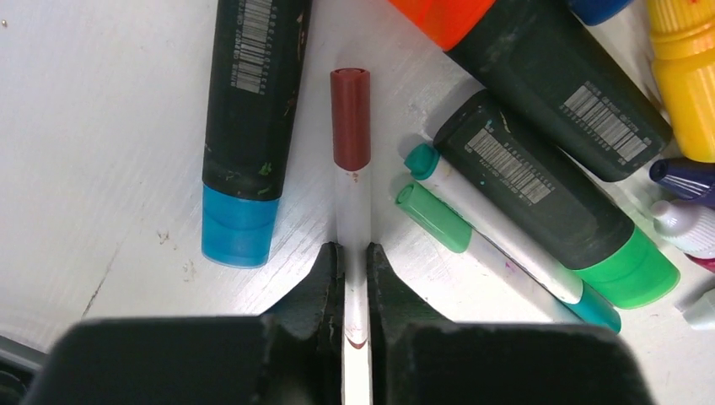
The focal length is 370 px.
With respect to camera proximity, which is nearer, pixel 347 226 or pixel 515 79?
pixel 515 79

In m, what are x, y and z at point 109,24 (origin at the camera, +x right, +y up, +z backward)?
(-0.076, 0.055, -0.109)

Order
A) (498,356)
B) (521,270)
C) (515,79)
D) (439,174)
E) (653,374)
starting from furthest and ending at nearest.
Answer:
(653,374) → (521,270) → (439,174) → (515,79) → (498,356)

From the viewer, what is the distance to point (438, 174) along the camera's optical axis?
11.8 cm

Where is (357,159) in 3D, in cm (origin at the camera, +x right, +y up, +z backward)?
(-0.2, 1.5, -11.7)

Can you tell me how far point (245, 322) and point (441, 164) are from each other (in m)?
0.095

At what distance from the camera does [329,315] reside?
3.11 inches

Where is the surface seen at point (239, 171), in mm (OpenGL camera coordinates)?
(-39, 11, -115)

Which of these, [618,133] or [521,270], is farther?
[521,270]

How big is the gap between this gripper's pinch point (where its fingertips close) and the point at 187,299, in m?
0.086

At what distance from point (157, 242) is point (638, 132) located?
177 millimetres

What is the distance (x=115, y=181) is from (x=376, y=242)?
0.102 meters

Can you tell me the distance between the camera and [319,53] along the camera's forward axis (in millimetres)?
110

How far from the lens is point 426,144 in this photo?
0.121 meters

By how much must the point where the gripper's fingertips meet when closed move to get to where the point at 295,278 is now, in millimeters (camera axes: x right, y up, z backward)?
(-28, -13, -10)

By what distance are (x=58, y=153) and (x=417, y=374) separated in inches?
6.21

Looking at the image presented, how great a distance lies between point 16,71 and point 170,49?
0.053 m

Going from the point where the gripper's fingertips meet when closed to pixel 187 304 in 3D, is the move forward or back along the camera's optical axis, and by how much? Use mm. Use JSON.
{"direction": "forward", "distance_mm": 21}

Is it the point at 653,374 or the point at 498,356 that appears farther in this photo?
the point at 653,374

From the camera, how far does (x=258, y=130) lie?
109mm

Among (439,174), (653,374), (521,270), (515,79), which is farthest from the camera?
(653,374)

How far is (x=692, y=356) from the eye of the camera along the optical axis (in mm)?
176

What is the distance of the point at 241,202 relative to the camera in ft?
0.396

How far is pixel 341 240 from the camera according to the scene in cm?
13.6

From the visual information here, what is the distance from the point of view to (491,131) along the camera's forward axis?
4.27 inches

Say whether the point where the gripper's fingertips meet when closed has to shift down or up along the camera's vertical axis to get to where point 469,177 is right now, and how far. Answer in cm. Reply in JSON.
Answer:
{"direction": "up", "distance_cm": 2.8}

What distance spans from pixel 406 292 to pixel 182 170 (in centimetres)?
9.4
